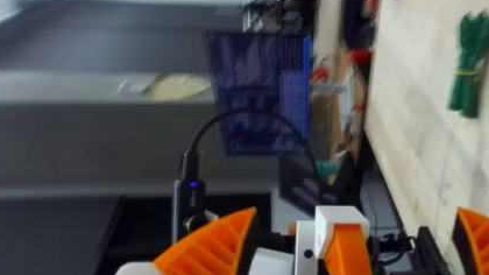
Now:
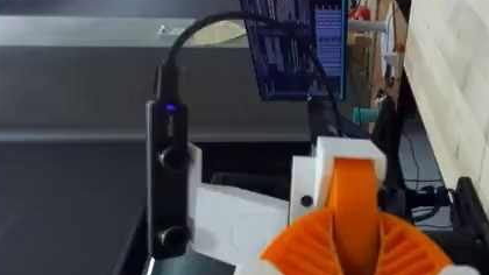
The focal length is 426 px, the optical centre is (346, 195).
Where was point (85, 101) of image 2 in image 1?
[41, 157]
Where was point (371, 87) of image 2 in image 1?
[331, 142]
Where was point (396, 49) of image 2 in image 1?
[354, 109]
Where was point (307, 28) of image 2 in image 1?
[272, 90]
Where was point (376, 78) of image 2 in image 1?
[335, 134]
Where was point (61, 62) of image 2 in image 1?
[17, 118]
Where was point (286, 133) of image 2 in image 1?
[253, 184]
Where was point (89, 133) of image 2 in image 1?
[43, 189]
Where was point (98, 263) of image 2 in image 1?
out of view
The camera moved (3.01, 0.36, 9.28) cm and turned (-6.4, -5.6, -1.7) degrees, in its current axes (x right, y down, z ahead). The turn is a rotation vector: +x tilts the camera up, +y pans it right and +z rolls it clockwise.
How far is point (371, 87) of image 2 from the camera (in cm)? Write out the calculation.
Match in image 1: (331, 142)
Lens distortion: small
Without the rotation = (331, 142) rotated by (6.4, 5.6, 1.7) degrees = (375, 93)
Parallax in y = 93 - 87 = 6 px, too small to triangulate
Depth by eye ~ 202.0 cm
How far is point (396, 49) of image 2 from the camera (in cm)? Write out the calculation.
Match in image 1: (354, 109)
Lens distortion: small
Without the rotation = (354, 109) rotated by (6.4, 5.6, 1.7) degrees = (400, 58)
Parallax in y = 58 - 49 = 9 px, too small to triangulate
Depth by eye ~ 144.4 cm
